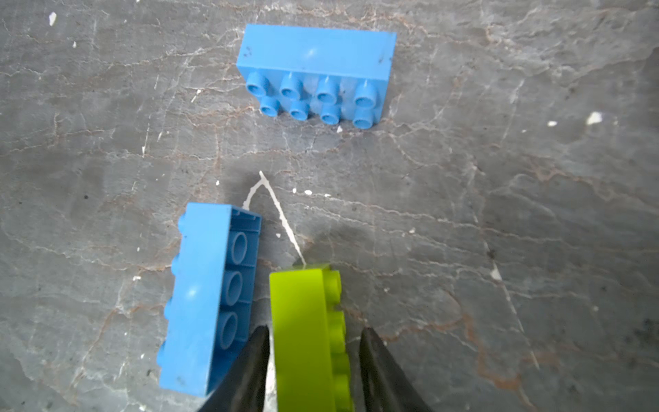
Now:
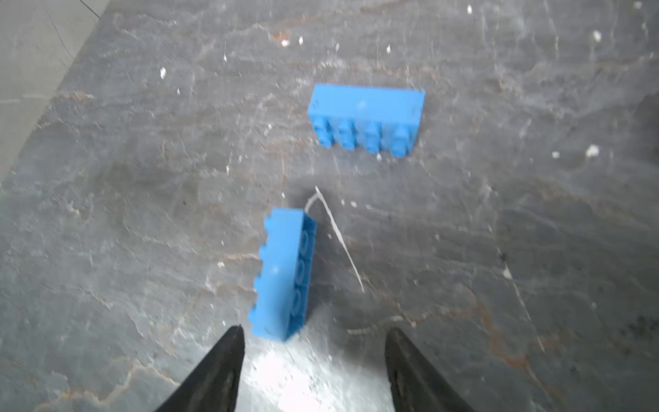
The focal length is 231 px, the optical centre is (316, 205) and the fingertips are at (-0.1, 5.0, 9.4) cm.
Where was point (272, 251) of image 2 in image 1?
[187, 263]
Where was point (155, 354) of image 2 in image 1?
[49, 404]
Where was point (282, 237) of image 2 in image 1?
[203, 242]
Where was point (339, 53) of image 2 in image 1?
out of view
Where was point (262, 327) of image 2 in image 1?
[173, 376]
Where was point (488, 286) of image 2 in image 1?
[473, 291]
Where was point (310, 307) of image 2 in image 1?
[255, 328]
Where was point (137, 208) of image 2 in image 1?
[20, 206]
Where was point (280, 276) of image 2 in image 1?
[200, 297]
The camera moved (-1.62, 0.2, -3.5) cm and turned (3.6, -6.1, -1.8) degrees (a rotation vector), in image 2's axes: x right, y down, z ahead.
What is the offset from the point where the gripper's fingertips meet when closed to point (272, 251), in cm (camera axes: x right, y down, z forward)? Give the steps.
In image 1: (187, 263)
Lens distortion: small
With the camera's turn undone = (187, 263) rotated by (-3.6, 6.1, 1.8) degrees = (214, 272)
Shift in x = 214 - 272 = -58 px
Pixels from centre = 214 - 316 = -102 px
Depth = (focal length * move right - pixels from centre * move ahead) / shift = (231 * (-1.62) - (-102) * (-3.5)) / (-58) = (-374.22 - 357) / (-58) = -731.22 / (-58) = 12.6 cm
Right of the camera = (x - centre x) * depth / focal length = (272 - 316) * 12.6 / 231 = -2.4 cm
Down from the camera = (y - centre y) * depth / focal length = (251 - 205) * 12.6 / 231 = 2.5 cm
Offset = (right, down, depth) - fingertips = (-2.4, 2.5, 12.6) - (-0.1, 5.0, 9.4) = (-2.3, -2.5, 3.2) cm
If I closed now, would that point be between the fingertips? no
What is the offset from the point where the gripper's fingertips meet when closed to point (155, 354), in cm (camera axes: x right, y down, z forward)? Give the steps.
In image 1: (49, 404)
Lens distortion: small
With the camera's turn undone = (49, 404) rotated by (-3.6, 6.1, 1.8) degrees = (83, 399)
Shift in x = 83 - 155 = -72 px
Pixels from centre = 83 - 316 = -233 px
Depth = (focal length * move right - pixels from centre * move ahead) / shift = (231 * (-1.62) - (-233) * (-3.5)) / (-72) = (-374.22 - 815.5) / (-72) = -1189.72 / (-72) = 16.5 cm
Right of the camera ≈ -11.5 cm
Down from the camera ≈ 10.0 cm
Offset = (right, down, depth) - fingertips = (-11.5, 10.0, 16.5) - (-0.1, 5.0, 9.4) = (-11.4, 5.0, 7.1) cm
If I closed now, would that point be between the fingertips? no
